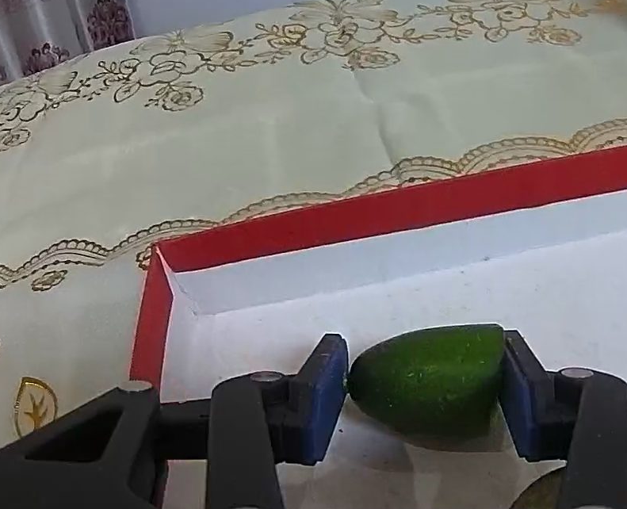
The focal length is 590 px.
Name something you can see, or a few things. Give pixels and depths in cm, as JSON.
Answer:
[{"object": "red tray", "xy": [506, 186], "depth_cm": 19.2}]

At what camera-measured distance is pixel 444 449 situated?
157 millimetres

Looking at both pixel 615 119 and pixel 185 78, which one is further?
pixel 185 78

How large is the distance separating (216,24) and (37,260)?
0.822 ft

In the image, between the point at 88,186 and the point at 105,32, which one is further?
the point at 105,32

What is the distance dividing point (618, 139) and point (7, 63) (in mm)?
1035

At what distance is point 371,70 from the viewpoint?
33.2 centimetres

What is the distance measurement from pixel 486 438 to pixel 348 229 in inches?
3.19

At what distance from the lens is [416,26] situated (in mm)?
375

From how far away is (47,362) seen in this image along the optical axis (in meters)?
0.211

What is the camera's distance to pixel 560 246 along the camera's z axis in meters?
0.202

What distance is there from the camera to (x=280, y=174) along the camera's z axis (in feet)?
0.892

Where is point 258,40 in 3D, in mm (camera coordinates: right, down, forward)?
(-42, -148, 395)

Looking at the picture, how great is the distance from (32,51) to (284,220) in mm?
1012

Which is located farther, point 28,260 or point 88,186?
point 88,186

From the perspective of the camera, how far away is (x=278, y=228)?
19.6 cm

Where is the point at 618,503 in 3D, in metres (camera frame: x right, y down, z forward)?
(0.036, 0.031, 0.061)

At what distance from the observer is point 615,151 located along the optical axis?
0.186 meters
